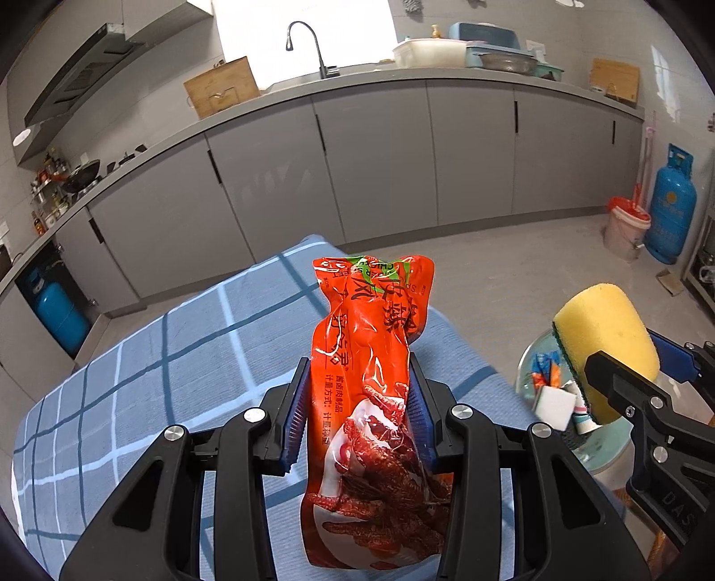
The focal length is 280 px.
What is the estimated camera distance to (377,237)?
1209 millimetres

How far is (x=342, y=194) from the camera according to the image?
1.06m

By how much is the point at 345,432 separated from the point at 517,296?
1009 millimetres

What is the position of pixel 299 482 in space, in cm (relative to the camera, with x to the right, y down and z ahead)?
(-4.2, 14.5, 17.2)

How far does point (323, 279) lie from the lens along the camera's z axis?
0.14 m

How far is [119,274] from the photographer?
1.13 metres

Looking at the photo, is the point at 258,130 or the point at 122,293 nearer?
the point at 258,130

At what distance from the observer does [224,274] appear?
1.24 meters

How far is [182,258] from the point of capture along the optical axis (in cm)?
114.3

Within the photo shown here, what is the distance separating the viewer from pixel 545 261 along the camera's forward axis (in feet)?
3.29

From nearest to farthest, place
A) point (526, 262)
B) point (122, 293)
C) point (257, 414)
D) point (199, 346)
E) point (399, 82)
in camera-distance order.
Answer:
point (257, 414), point (199, 346), point (399, 82), point (526, 262), point (122, 293)

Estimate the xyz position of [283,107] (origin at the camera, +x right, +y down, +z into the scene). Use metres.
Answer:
(-0.253, -0.658, 0.799)

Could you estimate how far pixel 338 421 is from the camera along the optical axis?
3.87 inches

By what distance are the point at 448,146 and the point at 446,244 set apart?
447 millimetres

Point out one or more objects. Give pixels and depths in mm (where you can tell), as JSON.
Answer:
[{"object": "orange snack packet", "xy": [373, 393], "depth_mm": 101}, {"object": "teal bin", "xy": [600, 448]}, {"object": "yellow sponge", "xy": [606, 333]}, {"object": "blue checked tablecloth", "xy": [148, 380], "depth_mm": 262}]

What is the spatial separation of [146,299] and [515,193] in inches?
80.49

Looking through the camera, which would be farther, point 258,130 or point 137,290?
point 137,290

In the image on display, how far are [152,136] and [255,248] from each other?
1110 millimetres
